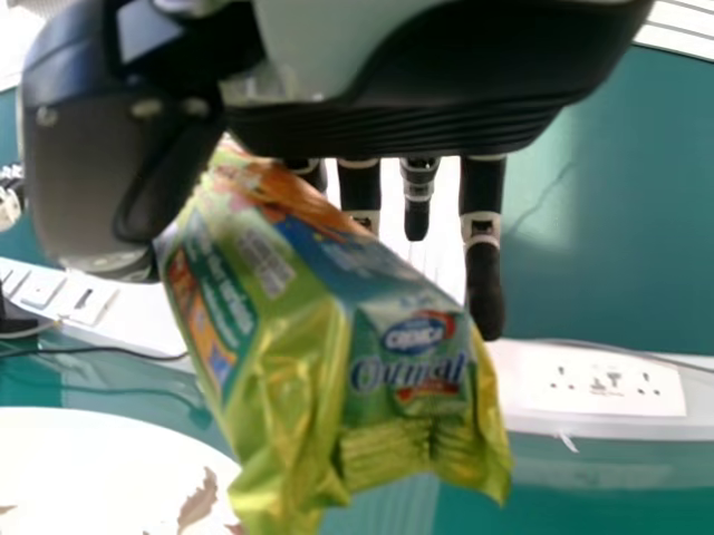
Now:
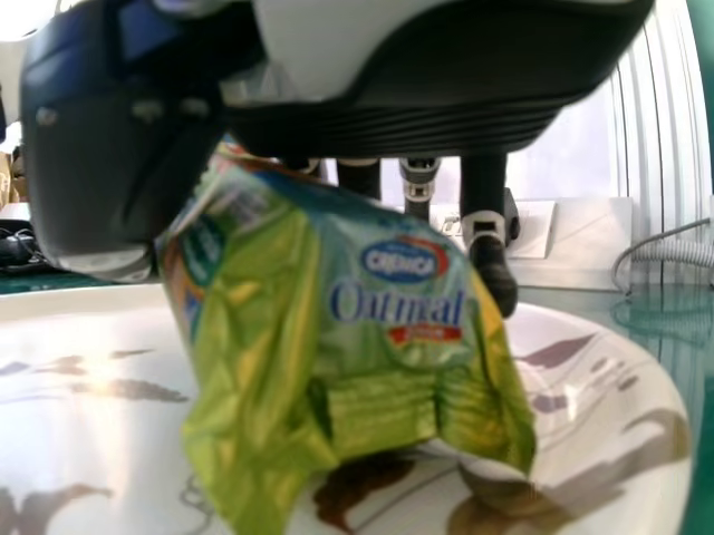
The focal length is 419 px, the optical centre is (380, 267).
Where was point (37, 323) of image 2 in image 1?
out of view
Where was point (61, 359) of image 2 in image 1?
out of view
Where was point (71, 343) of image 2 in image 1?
out of view
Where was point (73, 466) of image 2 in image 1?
out of view
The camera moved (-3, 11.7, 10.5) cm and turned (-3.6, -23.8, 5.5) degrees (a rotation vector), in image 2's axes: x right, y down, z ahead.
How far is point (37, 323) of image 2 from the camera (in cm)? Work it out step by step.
In image 1: out of view, so can't triangulate
Estimated depth ≈ 17.8 cm
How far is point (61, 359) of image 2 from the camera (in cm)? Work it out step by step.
In image 1: out of view, so can't triangulate
Estimated depth ≈ 12.4 cm
